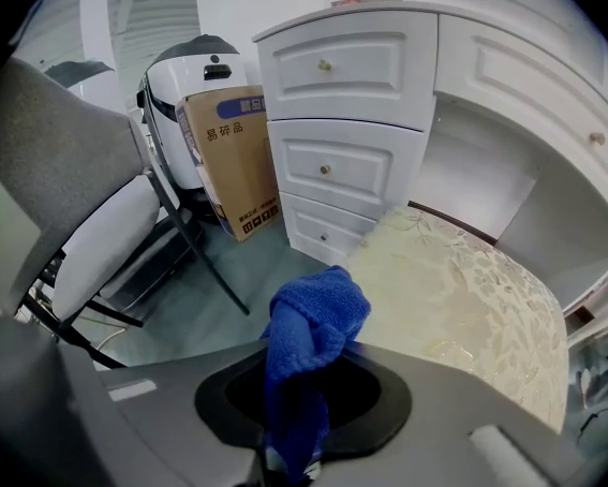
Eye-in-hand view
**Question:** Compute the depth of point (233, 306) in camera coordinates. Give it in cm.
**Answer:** Maybe 55.9 cm.

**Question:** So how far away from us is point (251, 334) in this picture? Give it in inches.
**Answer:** Somewhere near 19.0 in.

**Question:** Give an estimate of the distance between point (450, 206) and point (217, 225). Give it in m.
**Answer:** That's roughly 1.357 m.

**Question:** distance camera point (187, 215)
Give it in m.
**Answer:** Its depth is about 0.738 m.

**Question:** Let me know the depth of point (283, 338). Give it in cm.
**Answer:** Looks like 7.3 cm.

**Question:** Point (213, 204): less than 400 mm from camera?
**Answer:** No.

